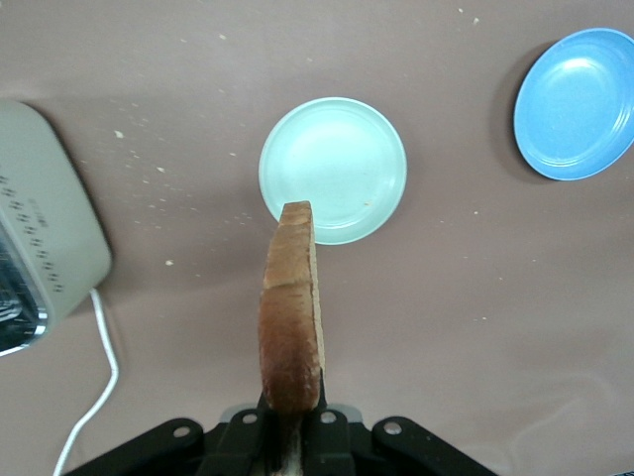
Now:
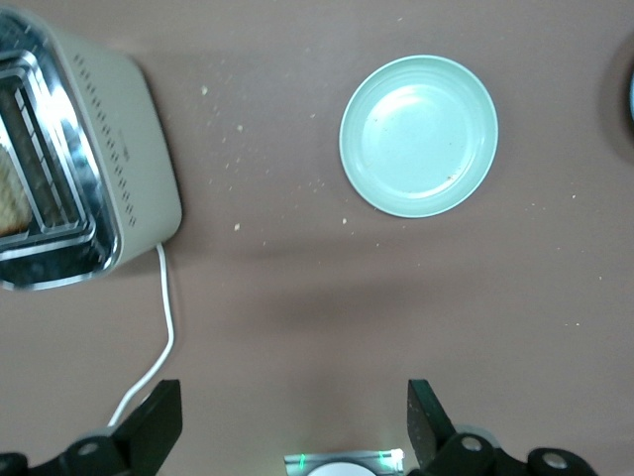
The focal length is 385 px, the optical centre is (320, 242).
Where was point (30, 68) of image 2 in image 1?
out of view
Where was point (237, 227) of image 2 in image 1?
[169, 263]
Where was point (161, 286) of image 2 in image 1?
[99, 325]
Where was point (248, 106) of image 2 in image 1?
[166, 148]
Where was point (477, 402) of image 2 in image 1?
[405, 391]
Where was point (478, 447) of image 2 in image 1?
on the gripper
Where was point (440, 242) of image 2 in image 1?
[362, 260]
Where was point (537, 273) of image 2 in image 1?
[448, 279]
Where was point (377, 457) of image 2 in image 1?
hidden
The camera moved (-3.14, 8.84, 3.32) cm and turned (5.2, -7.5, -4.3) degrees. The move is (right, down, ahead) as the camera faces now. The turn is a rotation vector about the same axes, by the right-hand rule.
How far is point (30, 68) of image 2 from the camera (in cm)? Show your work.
In image 1: out of view, so can't triangulate
Depth ≈ 32.9 cm
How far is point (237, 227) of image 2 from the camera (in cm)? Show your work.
In image 1: (169, 263)
Lens distortion: small
With the camera's turn undone = (169, 263) rotated by (-5.2, 7.5, 4.3) degrees = (221, 288)
Shift in y = 288 - 227 = 61 px
Pixels from centre = 288 - 242 = 46 px
Depth = (focal length * move down - pixels from centre * move ahead) / shift = (385 * 8.84 - 46 * 3.32) / 61 = (3403.4 - 152.72) / 61 = 3250.68 / 61 = 53.3 cm
